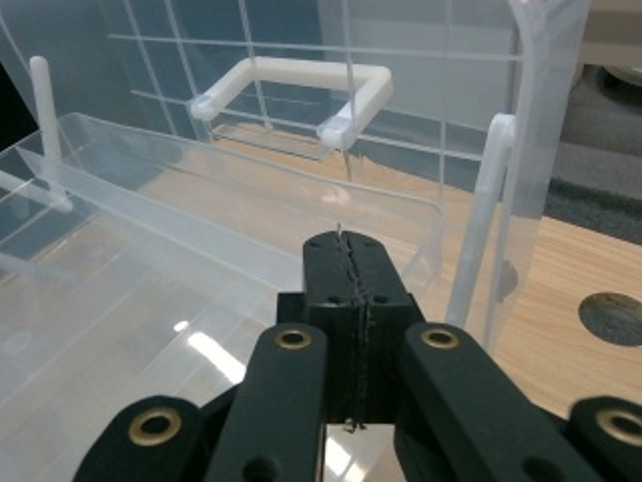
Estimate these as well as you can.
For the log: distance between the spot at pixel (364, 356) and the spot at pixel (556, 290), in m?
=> I'd say 0.329 meters.
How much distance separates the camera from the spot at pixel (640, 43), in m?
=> Maybe 1.081 meters.
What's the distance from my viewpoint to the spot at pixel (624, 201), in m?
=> Roughly 1.225 meters.
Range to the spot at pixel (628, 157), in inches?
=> 53.2 inches.
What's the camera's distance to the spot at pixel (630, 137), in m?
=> The spot at pixel (630, 137) sits about 1.415 meters away.
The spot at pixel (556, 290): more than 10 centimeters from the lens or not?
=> yes
